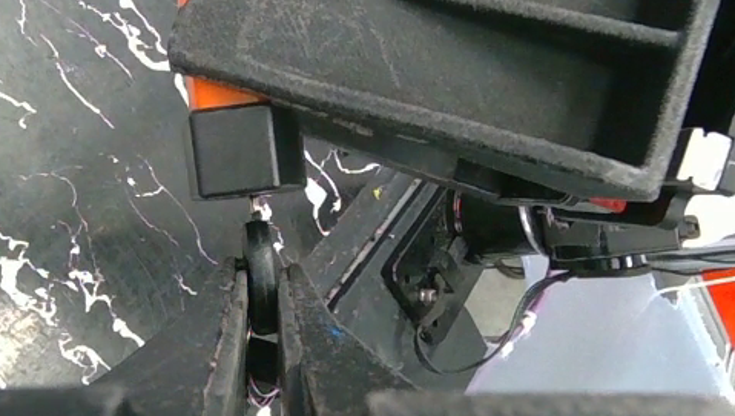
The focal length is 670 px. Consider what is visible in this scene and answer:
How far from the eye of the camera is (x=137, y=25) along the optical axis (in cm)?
32.6

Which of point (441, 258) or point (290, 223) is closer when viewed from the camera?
point (290, 223)

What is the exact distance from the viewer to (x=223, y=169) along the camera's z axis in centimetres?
11.5

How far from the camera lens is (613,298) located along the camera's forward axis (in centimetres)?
68.0

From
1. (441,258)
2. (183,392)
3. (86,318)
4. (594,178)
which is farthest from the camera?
(441,258)

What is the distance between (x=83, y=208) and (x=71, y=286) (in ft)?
0.120

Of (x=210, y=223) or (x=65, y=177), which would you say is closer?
(x=65, y=177)

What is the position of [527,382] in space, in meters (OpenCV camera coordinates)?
(0.124, 0.138, 0.550)

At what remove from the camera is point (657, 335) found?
0.746 meters

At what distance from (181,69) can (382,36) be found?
35mm

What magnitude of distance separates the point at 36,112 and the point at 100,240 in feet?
0.214

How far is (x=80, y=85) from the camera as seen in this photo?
299 mm

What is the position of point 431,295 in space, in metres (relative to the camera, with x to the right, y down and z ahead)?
(0.042, 0.059, 0.465)

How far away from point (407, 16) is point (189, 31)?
0.122 ft

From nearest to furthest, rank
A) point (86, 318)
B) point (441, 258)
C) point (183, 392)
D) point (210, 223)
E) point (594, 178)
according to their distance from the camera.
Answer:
point (183, 392) < point (594, 178) < point (86, 318) < point (210, 223) < point (441, 258)

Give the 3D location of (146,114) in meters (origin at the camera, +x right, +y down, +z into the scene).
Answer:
(-0.112, -0.047, 0.324)

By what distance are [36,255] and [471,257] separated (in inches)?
12.36

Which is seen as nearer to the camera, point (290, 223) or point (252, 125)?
point (252, 125)

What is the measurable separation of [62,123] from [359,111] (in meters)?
0.228

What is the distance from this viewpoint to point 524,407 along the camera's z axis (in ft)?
0.115

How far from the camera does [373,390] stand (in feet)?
0.255

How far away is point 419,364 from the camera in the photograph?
456 millimetres

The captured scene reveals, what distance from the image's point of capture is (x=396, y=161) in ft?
0.541
